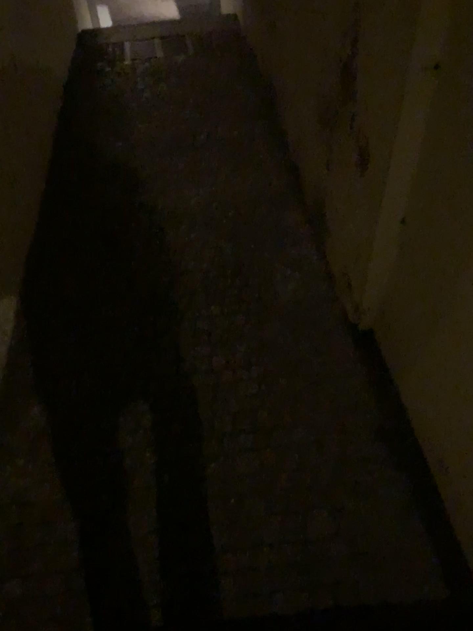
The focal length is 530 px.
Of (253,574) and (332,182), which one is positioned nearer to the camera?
(253,574)

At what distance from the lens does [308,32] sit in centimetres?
206

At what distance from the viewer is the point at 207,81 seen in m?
3.49

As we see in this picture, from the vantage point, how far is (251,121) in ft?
10.1

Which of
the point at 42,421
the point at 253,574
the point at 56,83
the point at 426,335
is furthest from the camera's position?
the point at 56,83

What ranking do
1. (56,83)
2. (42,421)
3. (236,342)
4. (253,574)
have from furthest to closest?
(56,83), (236,342), (42,421), (253,574)

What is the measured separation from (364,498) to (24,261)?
5.40 feet

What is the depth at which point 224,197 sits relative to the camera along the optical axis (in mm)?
2561

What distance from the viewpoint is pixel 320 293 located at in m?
2.09

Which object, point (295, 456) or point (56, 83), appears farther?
point (56, 83)

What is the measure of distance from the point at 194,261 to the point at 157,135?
3.74ft

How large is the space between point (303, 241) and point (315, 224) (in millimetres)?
107

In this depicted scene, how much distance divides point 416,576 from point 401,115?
3.85 ft

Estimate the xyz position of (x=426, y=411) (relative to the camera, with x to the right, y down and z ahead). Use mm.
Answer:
(559, 301, 1543)

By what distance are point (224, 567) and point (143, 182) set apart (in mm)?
1911

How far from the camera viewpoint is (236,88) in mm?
3377

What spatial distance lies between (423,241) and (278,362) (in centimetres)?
67

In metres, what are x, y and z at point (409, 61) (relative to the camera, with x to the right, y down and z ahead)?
(0.40, -0.57, 1.22)

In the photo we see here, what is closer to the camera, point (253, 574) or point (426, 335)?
point (253, 574)

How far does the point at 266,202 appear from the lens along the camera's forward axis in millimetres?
2514

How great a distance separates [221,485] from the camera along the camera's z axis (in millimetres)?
1560

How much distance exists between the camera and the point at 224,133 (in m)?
3.00

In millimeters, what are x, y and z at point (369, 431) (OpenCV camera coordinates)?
(421, 384, 1655)
